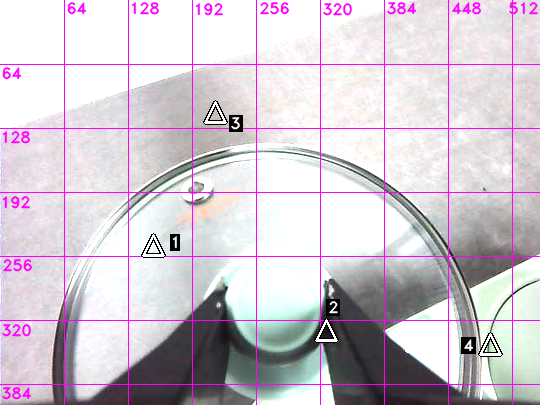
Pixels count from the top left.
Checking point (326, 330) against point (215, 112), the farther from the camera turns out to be point (215, 112).
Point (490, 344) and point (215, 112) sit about 36.8 centimetres from each other.
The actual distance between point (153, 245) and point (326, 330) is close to 9.2 centimetres.
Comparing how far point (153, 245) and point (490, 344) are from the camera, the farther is point (490, 344).
